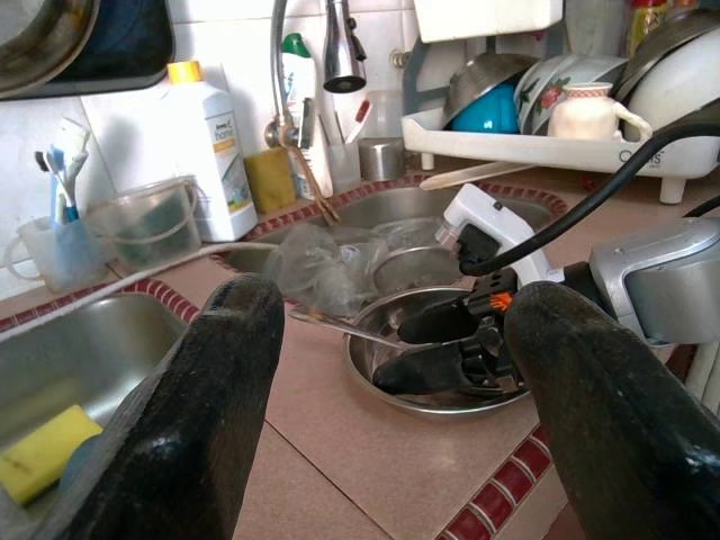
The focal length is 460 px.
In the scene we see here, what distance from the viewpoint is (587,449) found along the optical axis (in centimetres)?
7.2

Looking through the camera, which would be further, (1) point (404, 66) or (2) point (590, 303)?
(1) point (404, 66)

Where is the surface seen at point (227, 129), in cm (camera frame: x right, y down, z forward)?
(-17.4, -17.4, 57.5)

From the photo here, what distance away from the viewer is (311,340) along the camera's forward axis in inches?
14.62

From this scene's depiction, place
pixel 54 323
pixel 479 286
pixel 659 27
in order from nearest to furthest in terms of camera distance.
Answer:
pixel 479 286 → pixel 54 323 → pixel 659 27

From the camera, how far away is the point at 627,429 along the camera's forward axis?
62 mm

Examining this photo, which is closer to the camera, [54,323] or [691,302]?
[691,302]

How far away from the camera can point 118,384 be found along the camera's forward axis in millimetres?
541

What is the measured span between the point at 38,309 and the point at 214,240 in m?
0.208

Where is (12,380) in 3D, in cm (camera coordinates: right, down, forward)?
(-37.2, 12.1, 47.6)

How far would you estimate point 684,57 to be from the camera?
0.549 m

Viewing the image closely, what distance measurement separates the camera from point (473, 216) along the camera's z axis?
270 millimetres

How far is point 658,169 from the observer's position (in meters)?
0.524

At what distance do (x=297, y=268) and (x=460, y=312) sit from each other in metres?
0.376

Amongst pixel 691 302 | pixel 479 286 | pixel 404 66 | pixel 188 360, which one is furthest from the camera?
pixel 404 66

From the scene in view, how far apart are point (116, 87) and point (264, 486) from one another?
509 mm

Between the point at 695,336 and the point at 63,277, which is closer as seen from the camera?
the point at 695,336

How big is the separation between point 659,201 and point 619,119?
0.123 metres

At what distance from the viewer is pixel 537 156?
63.4cm

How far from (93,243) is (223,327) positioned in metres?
0.538

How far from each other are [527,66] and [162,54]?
54.8 cm

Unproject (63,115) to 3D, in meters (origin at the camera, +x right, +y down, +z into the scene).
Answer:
(-0.351, -0.176, 0.525)

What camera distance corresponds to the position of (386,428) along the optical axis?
27.6 cm
